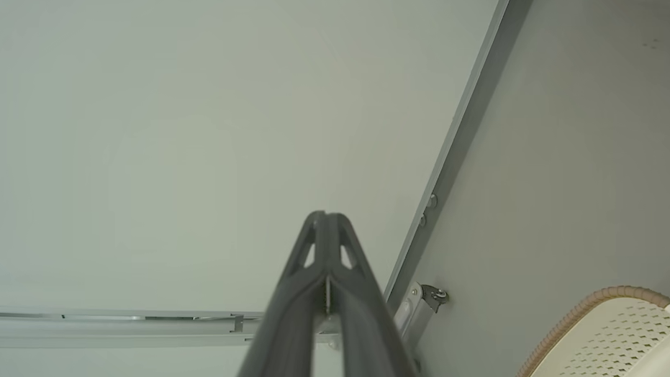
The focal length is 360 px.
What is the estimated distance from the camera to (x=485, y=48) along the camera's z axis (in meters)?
0.717

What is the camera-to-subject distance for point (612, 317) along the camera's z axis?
0.362 m

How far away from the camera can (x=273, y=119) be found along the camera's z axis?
0.710m

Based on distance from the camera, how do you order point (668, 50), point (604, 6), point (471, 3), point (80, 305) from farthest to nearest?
point (80, 305), point (471, 3), point (604, 6), point (668, 50)

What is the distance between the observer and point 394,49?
0.690 m

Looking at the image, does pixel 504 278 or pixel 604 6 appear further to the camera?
pixel 504 278

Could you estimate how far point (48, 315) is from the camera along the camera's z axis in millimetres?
813

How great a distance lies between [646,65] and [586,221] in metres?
0.228

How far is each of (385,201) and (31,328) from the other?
899 mm

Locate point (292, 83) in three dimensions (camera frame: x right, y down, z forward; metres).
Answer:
(-0.081, -0.200, 0.685)

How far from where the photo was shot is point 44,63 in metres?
0.566

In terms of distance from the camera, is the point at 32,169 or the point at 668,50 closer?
the point at 668,50

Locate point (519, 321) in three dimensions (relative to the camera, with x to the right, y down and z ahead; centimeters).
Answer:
(34.4, 24.6, 64.4)

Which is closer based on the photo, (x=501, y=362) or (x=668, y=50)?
(x=668, y=50)

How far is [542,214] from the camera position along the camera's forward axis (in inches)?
24.90

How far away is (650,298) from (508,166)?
46.0cm

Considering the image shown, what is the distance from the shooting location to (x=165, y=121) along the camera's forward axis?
2.178ft

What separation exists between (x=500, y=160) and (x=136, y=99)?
0.724m

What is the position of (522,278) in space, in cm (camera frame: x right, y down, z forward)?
(34.9, 16.8, 65.6)

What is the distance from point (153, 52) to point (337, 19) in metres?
0.324

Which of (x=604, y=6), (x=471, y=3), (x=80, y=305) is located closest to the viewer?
(x=604, y=6)

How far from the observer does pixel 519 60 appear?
73.8 centimetres

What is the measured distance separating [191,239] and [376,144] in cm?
47.9
